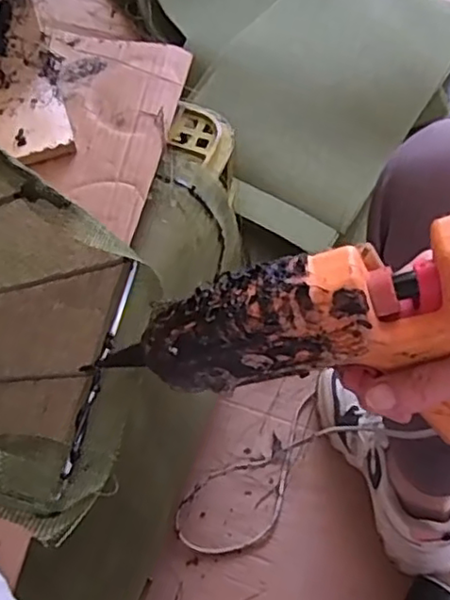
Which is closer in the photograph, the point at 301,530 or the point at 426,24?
the point at 301,530

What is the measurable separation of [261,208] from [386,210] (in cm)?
44.4

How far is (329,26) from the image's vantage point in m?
0.97

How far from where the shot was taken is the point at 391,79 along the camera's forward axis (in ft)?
3.14

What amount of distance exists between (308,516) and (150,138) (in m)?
0.46

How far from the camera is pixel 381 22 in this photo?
1.02 meters

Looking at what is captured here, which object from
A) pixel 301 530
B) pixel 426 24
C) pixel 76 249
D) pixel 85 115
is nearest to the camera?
pixel 76 249

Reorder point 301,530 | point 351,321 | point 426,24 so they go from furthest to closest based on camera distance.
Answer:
point 426,24
point 301,530
point 351,321

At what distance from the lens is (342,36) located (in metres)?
0.96

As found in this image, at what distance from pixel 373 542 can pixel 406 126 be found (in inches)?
22.50

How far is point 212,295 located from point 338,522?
550 mm

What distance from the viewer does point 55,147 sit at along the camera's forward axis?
544 mm

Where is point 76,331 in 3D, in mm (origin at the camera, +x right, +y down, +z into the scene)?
(-116, 24, 496)

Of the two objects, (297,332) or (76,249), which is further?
(76,249)

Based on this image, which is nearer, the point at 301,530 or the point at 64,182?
the point at 64,182

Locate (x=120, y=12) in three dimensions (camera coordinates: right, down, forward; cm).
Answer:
(-18.0, -49.5, 109.7)

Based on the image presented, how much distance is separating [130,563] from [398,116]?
2.299 feet

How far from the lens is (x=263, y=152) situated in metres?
0.87

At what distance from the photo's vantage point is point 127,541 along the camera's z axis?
0.71 m

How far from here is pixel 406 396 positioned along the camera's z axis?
0.28 metres

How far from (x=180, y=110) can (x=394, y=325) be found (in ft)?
1.39

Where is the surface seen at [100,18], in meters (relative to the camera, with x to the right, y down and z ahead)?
(-0.218, -0.492, 1.113)

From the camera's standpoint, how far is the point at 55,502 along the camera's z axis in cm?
28.0
